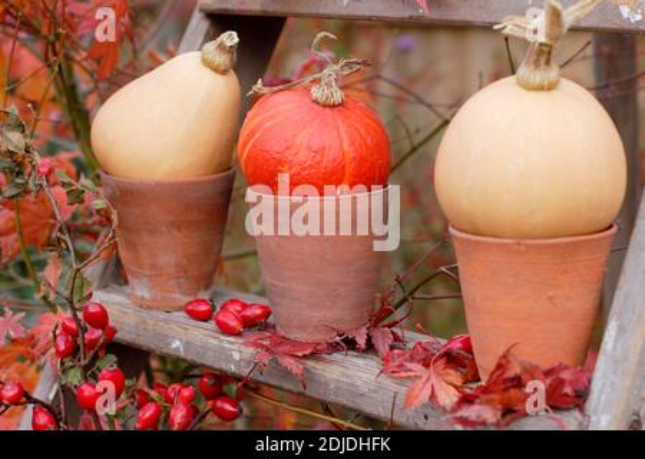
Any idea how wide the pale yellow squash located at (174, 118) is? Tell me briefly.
14.0 centimetres or so.

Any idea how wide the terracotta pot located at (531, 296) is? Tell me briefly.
9.9 centimetres or so.

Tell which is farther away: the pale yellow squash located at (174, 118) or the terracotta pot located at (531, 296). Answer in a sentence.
It would be the pale yellow squash.

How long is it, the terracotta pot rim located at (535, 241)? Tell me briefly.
Around 11.9 centimetres, longest side.

